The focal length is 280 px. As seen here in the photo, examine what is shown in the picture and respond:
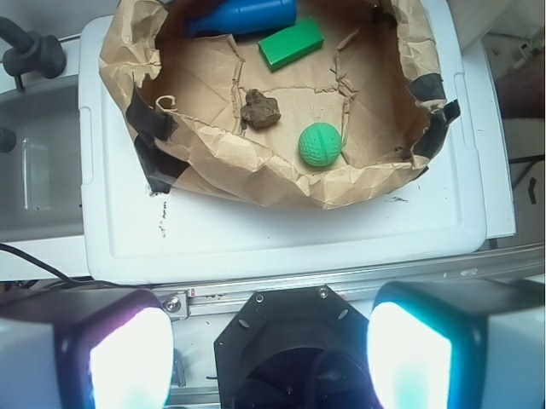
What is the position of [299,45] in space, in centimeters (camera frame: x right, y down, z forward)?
(4.2, -16.8, 28.2)

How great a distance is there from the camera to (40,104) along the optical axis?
32.1 centimetres

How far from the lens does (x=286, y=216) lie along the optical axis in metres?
0.295

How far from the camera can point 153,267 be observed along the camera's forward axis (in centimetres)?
29.5

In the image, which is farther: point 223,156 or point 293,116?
point 293,116

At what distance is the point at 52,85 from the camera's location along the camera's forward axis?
0.319 meters

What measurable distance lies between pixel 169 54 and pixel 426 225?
33.0 cm

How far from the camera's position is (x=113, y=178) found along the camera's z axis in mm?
301

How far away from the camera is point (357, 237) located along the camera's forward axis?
11.57 inches

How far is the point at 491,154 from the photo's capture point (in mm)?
297

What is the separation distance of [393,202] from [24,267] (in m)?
0.426

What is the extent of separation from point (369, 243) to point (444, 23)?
0.271m

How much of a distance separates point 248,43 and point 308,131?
126 millimetres

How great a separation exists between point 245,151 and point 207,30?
0.602 ft

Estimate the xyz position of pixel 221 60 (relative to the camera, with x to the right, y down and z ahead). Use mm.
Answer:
(-41, -158, 296)

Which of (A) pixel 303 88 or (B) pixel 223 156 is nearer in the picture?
(B) pixel 223 156

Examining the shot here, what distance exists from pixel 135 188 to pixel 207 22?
189mm

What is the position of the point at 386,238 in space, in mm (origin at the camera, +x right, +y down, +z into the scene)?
(134, 31, 293)

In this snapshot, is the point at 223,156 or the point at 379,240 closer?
the point at 223,156

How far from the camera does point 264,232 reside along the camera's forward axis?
0.295m

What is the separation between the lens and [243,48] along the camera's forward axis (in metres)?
0.295
